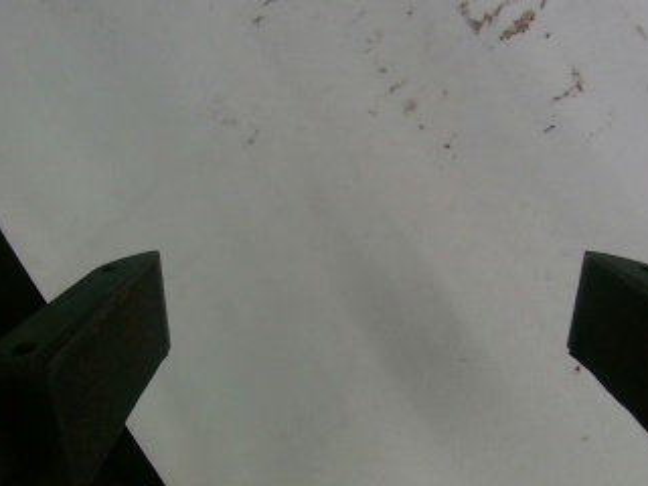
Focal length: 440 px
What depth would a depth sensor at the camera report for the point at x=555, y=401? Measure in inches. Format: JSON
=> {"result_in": 6.9}
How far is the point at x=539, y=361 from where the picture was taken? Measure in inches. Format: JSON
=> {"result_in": 7.0}
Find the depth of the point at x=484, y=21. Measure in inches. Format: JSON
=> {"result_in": 7.1}
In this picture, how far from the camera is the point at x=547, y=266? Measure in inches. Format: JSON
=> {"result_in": 7.0}
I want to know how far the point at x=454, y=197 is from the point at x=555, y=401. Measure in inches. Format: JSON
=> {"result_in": 3.6}
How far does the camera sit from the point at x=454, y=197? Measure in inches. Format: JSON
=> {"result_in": 7.1}
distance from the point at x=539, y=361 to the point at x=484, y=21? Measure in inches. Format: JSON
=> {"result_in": 5.6}
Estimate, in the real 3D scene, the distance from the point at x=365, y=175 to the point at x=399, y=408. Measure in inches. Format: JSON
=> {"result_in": 3.9}
